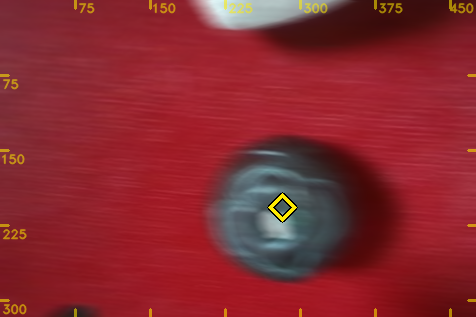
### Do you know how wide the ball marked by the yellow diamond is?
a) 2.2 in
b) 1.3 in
a) 2.2 in

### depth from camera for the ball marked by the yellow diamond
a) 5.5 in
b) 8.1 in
b) 8.1 in

